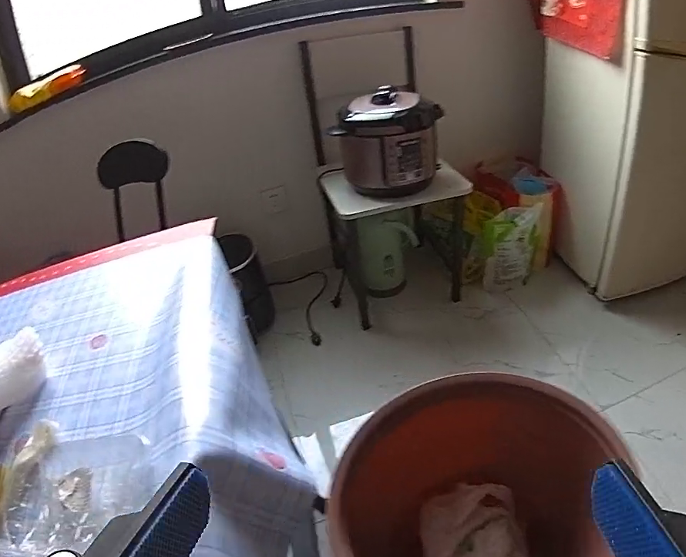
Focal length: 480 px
Judging by eye, the point at <465, 522> is 42.7 centimeters from the camera.
The direct distance between the point at <382, 6> and the point at <465, 522> works out to 142.9 centimeters.
The camera is separated from the point at <193, 472> by 10.4 centimeters.
The straight-line distance between the point at <653, 211> and the point at <193, 472> is 152.6 centimeters.
The depth of the point at <677, 127> is 107.1 centimeters.
Of the point at <418, 488> and the point at <382, 6>, the shallower in depth is the point at <418, 488>.
Measured from the camera, the point at <653, 211> is 123.6 centimeters away.
From the point at <677, 127> to the point at <418, 488> it is 126.8 centimeters.
